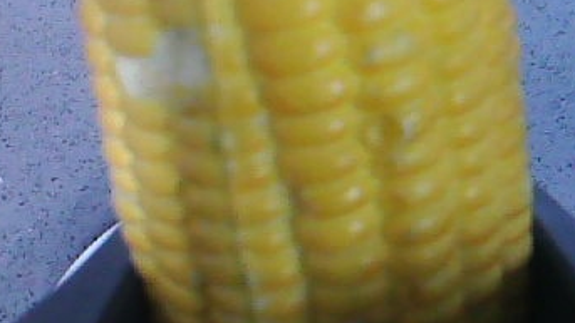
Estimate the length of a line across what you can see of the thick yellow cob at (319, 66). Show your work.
Real size ≈ 4.6 cm
Edges: (97, 95), (516, 41)
Size in the image = √((516 - 97)² + (95 - 41)²) = 422 px
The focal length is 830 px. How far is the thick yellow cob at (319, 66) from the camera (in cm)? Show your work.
Distance = focal length × real size / size in the image = 830 × 4.6 / 422 = 9.0 cm
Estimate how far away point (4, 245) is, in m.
0.401
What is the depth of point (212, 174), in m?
0.088
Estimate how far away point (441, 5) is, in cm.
8.6
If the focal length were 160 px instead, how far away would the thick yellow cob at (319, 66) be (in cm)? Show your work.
Distance = focal length × real size / size in the image = 160 × 4.6 / 422 = 1.7 cm
